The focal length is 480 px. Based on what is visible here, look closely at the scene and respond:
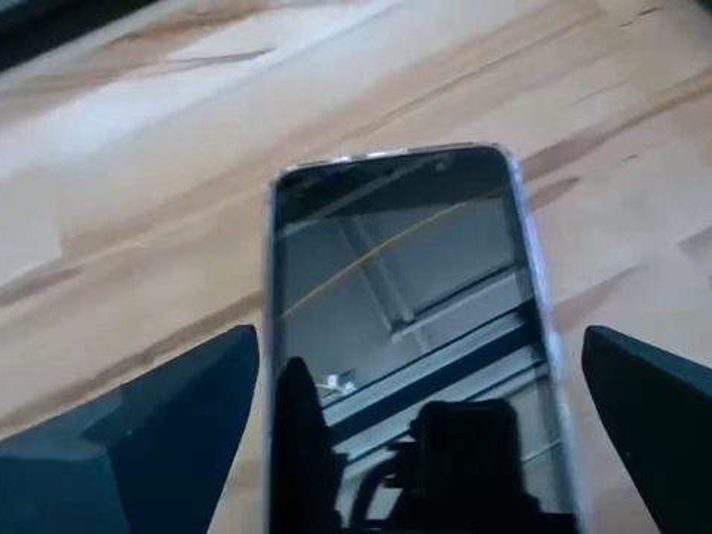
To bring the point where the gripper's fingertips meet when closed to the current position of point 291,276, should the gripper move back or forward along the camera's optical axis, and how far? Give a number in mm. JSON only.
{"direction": "forward", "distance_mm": 32}

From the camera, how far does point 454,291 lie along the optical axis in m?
0.128

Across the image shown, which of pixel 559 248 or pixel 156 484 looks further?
pixel 559 248

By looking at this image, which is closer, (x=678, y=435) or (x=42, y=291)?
(x=678, y=435)

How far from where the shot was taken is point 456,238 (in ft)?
0.437

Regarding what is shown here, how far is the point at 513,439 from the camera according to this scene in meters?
0.112

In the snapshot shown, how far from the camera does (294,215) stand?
0.484ft

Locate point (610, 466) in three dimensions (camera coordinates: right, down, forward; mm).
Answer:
(61, 48, 112)

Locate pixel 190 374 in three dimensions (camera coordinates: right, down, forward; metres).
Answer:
(-0.026, 0.017, 0.078)

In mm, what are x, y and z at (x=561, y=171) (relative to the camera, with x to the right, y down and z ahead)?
(62, -29, 142)

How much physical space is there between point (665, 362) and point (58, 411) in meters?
0.157

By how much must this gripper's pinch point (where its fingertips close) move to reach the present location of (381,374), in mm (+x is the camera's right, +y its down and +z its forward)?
(-9, 9, 15)

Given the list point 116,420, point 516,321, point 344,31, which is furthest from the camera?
point 344,31

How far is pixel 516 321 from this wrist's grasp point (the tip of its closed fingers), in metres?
0.029

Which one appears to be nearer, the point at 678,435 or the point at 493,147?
the point at 678,435

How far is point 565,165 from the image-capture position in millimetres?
142

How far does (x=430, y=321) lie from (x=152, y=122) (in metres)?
0.128

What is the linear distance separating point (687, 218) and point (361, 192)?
0.094m

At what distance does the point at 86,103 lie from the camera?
18.9 cm

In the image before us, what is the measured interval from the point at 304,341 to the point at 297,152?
67 millimetres

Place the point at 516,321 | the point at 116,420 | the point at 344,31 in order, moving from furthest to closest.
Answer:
the point at 344,31
the point at 516,321
the point at 116,420

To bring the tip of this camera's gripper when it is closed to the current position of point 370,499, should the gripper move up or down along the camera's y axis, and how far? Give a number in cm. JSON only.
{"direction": "down", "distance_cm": 3.7}

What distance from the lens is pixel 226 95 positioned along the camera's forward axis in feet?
0.582

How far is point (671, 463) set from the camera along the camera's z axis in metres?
0.077

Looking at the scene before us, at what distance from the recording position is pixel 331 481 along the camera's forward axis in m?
0.117

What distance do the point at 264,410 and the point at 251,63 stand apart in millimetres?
127

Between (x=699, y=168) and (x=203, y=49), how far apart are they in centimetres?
17.7
